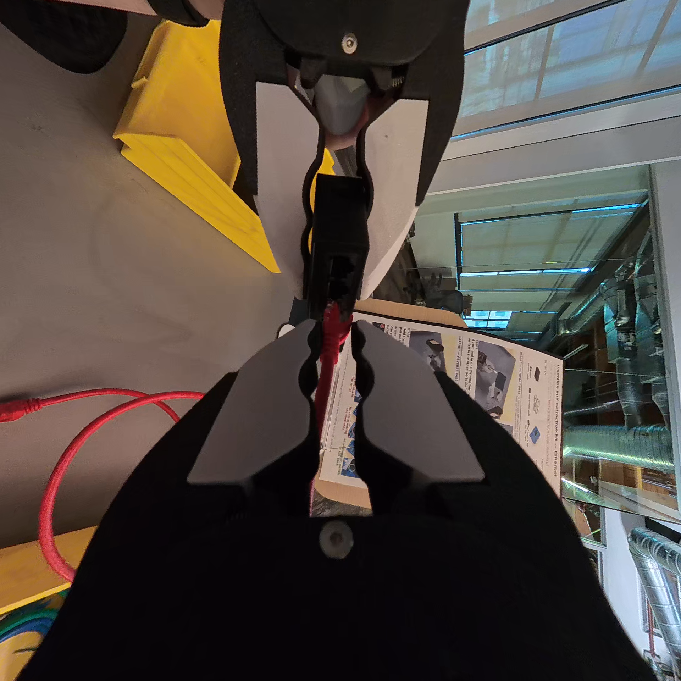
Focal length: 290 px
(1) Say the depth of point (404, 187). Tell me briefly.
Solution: Looks like 133 mm.
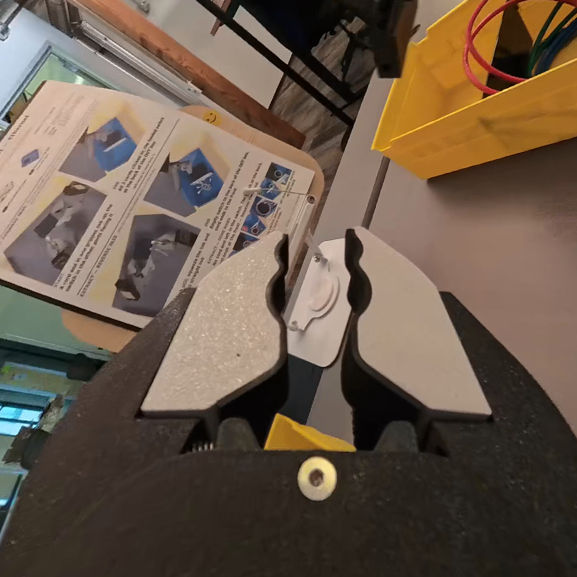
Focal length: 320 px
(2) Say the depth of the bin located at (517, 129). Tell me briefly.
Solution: Looks like 299 mm.
